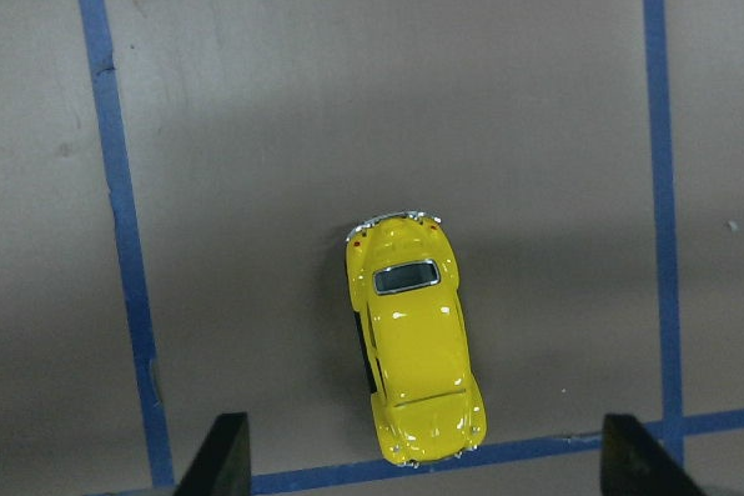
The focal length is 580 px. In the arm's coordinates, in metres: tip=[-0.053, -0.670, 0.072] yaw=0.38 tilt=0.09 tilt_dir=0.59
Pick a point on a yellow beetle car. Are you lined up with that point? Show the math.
Yellow beetle car: at (413, 342)
Where the gripper would land: (393, 350)
Offset right in the image ≈ 0.007 m
Offset up in the image ≈ 0.002 m
Image right, in the arm's axes = (cos(yaw), sin(yaw)) = (cos(0.38), sin(0.38)) = (0.929, 0.371)
Image up, in the arm's axes = (-sin(yaw), cos(yaw)) = (-0.371, 0.929)
Move = offset right · image right + offset up · image up = 0.007 · (0.929, 0.371) + 0.002 · (-0.371, 0.929) = (0.006, 0.004) m
Goal = tip + move = (-0.053, -0.670) + (0.006, 0.004) = (-0.047, -0.666) m
Distance to move = √(0.006² + 0.004²) = 0.007 m
Lined up (within 0.02 m)? 0.007 < 0.02, so yes
